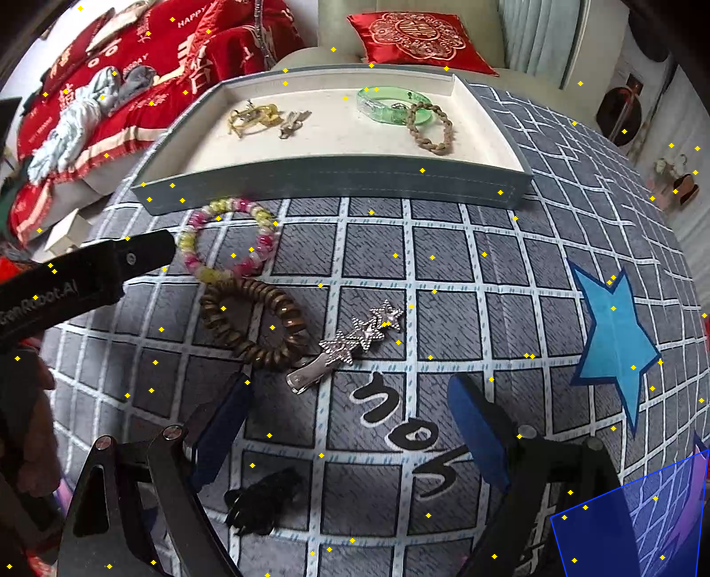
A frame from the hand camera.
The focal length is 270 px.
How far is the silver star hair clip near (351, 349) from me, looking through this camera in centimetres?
12.5 cm
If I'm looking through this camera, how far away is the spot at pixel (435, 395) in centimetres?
11.7 cm
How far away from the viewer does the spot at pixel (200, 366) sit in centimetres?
12.6 cm
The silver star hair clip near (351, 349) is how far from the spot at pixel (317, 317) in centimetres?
2.4 cm
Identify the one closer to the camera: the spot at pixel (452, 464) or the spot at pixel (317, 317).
the spot at pixel (452, 464)
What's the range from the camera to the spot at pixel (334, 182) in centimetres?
15.7 cm
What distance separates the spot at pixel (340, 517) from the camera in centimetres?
9.4 cm
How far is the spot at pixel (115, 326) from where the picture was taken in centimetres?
13.8 cm
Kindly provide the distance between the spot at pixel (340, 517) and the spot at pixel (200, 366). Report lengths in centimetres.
10.2 cm
